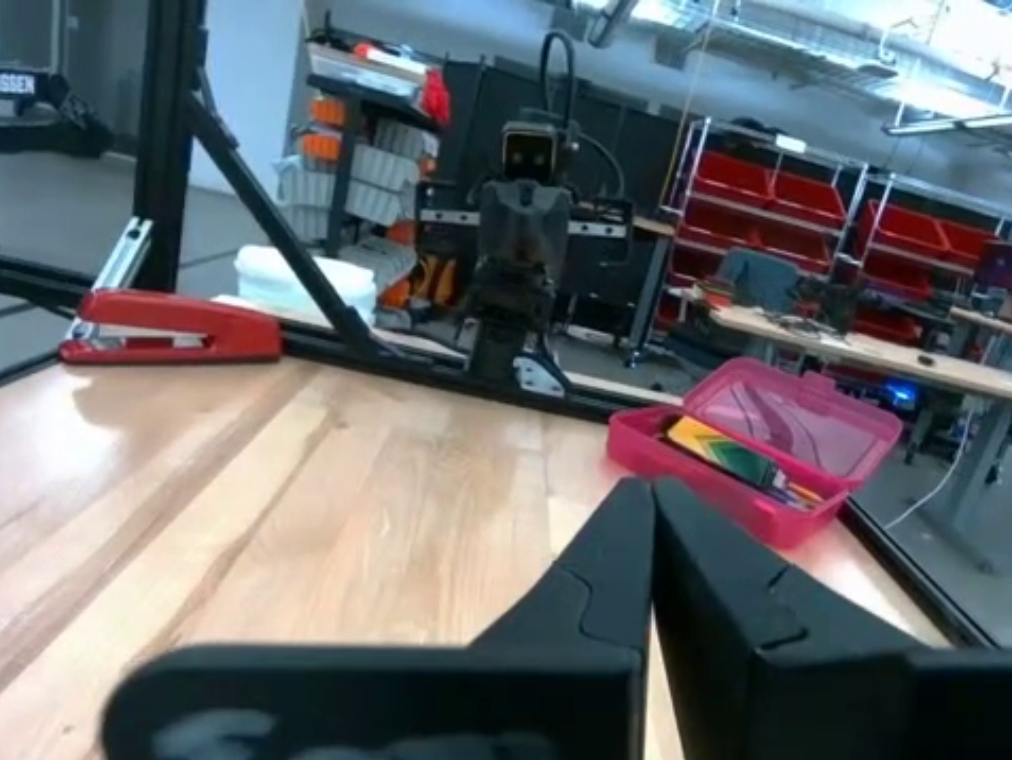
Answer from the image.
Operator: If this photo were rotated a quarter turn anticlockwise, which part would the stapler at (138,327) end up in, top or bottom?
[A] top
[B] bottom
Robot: B
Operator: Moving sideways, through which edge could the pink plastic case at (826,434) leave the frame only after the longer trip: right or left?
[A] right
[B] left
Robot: B
